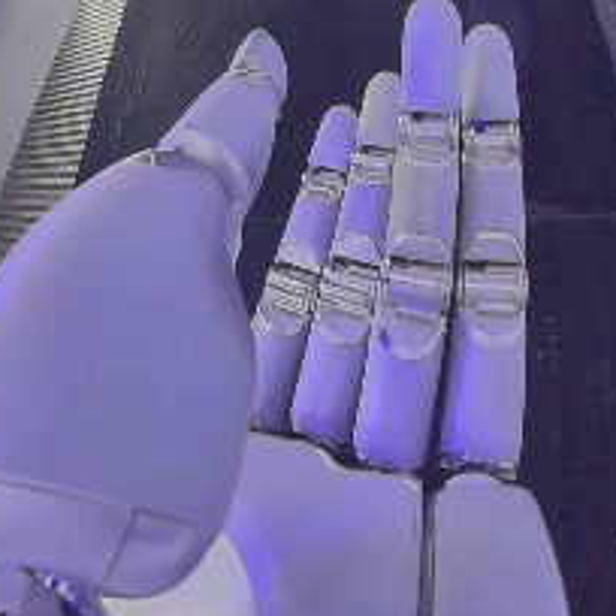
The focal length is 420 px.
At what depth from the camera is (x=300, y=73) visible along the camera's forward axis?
0.93 metres

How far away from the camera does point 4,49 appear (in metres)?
1.47

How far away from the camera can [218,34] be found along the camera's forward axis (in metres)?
1.04

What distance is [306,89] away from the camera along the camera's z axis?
3.016 feet

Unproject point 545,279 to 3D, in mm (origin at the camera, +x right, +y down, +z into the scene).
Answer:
(455, -24, 740)

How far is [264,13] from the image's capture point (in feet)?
3.31

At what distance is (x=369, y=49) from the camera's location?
896mm

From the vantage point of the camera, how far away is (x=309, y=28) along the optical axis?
95.6 cm

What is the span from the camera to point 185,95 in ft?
3.36

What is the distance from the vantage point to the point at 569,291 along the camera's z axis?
0.71 metres
